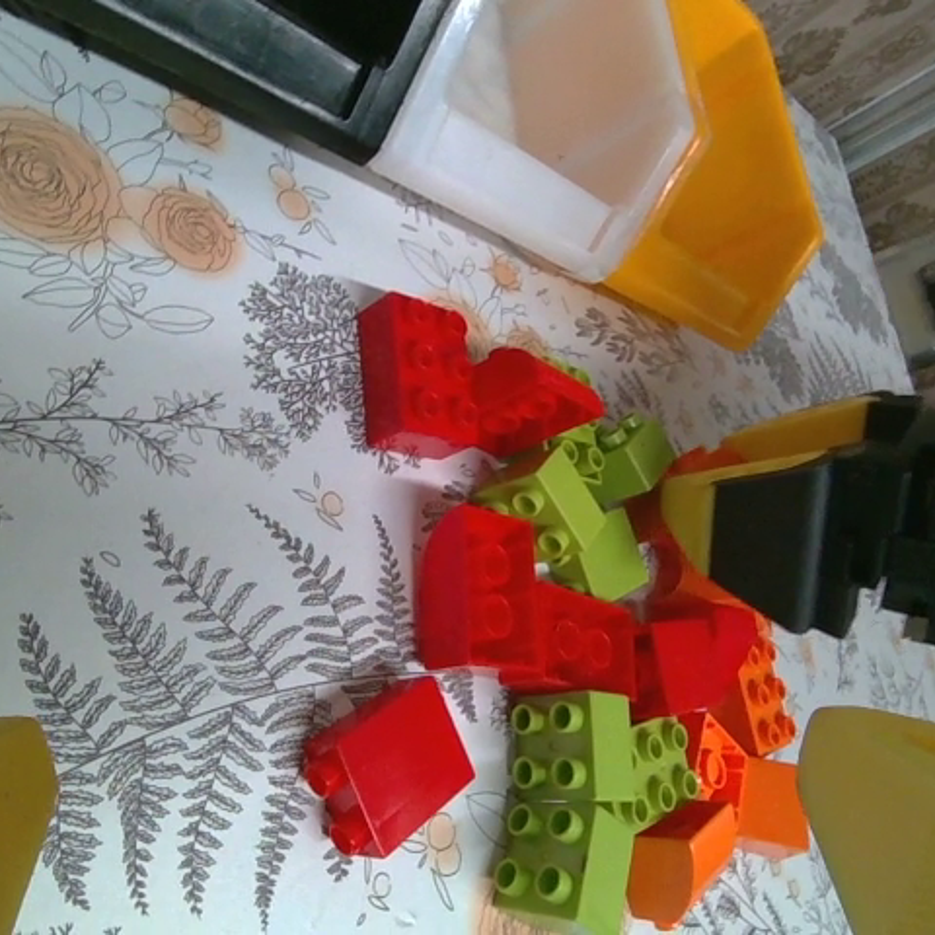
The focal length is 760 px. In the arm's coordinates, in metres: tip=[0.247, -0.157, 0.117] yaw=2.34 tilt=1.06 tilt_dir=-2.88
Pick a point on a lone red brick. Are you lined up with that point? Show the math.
Lone red brick: pixel (390, 764)
Where the gripper would land if it went straight down: (115, 774)
Gap right in the picture ~ 0.064 m
Gap up in the picture ~ 0.003 m
Picture right, in the arm's axes = (cos(yaw), sin(yaw)) = (cos(2.34), sin(2.34)) = (-0.696, 0.718)
Picture up, in the arm's axes = (-sin(yaw), cos(yaw)) = (-0.718, -0.696)
Move = gap right * picture right + gap up * picture up = 0.064 * (-0.696, 0.718) + 0.003 * (-0.718, -0.696) = (-0.047, 0.044) m
Goal = tip + move = (0.247, -0.157) + (-0.047, 0.044) = (0.200, -0.113) m
Distance to move = sqrt((-0.047)**2 + 0.044**2) = 0.064 m
Lined up (within 0.02 m)? 0.064 >= 0.02, so no
